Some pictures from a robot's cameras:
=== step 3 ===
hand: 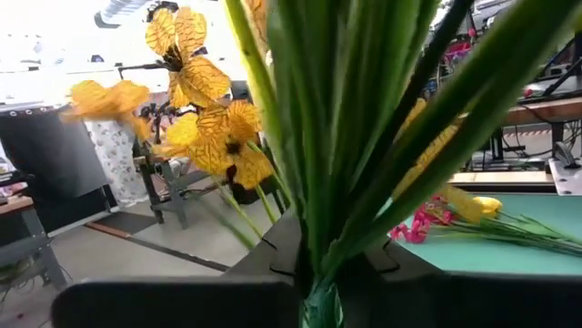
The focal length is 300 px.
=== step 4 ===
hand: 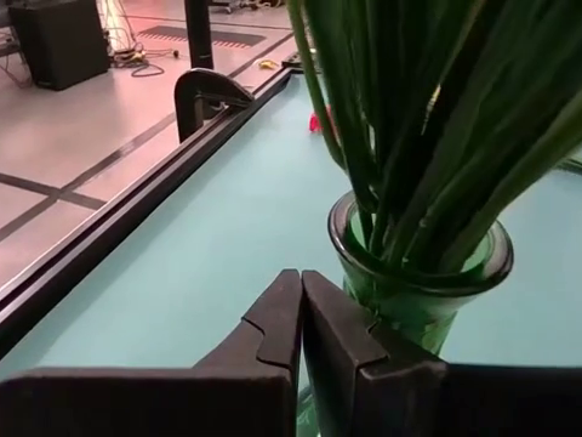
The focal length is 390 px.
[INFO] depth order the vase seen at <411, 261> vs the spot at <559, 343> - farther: the spot at <559, 343>
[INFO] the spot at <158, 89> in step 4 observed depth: 9.6 feet
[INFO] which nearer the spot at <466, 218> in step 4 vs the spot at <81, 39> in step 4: the spot at <466, 218> in step 4
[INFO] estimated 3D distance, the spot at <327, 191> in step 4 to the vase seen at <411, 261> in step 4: 0.7 feet
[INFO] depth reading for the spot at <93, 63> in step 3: 11.9 feet
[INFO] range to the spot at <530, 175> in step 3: 1.8 feet
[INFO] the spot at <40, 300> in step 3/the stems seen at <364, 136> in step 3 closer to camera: the stems seen at <364, 136> in step 3
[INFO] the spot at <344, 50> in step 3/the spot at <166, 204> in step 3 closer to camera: the spot at <344, 50> in step 3
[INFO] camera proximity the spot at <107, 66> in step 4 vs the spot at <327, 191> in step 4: the spot at <327, 191> in step 4
